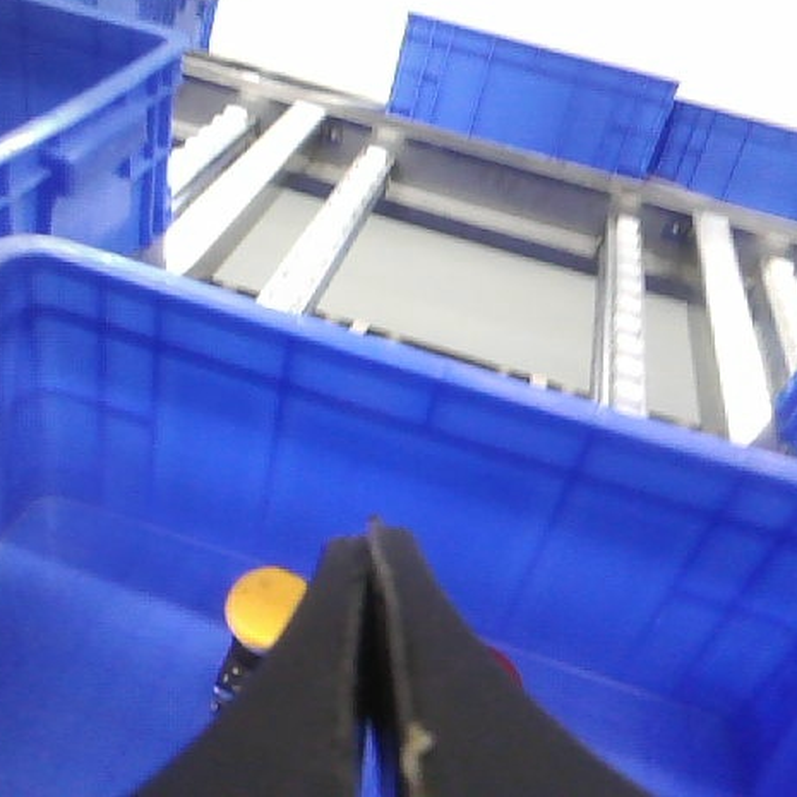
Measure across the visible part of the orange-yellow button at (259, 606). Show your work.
True span ≈ 3.5 cm
Opposite edges: (242, 641), (279, 567)
Span in pixels = √((279 - 242)² + (641 - 567)²) = 83 px
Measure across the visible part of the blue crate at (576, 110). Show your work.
True span ≈ 42.2 cm
Opposite edges: (399, 63), (661, 132)
Span in pixels = √((661 - 399)² + (132 - 63)²) = 271 px
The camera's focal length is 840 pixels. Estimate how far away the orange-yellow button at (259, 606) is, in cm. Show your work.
Distance = focal length × true span / span in pixels = 840 × 3.5 / 83 = 35.4 cm
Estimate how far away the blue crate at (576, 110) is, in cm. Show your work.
Distance = focal length × true span / span in pixels = 840 × 42.2 / 271 = 130.8 cm
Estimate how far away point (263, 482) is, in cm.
42.9
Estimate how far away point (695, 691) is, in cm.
43.6
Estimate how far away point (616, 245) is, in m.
0.935
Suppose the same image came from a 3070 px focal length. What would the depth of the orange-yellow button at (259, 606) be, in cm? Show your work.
Distance = focal length × true span / span in pixels = 3070 × 3.5 / 83 = 129.5 cm
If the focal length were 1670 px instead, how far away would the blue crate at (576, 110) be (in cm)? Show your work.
Distance = focal length × true span / span in pixels = 1670 × 42.2 / 271 = 260.1 cm
